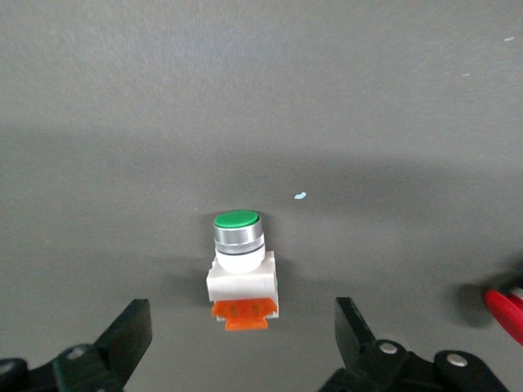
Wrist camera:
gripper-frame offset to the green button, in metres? left by 0.006; up by 0.050; forward by 0.017
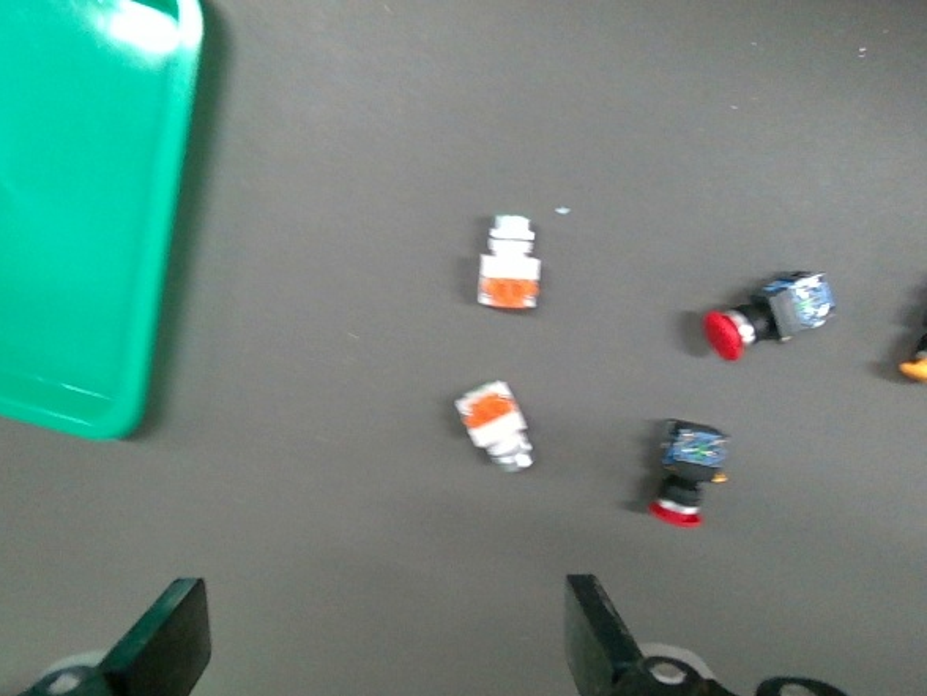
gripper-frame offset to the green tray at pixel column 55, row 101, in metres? left by 0.250; up by 0.237; forward by 0.280
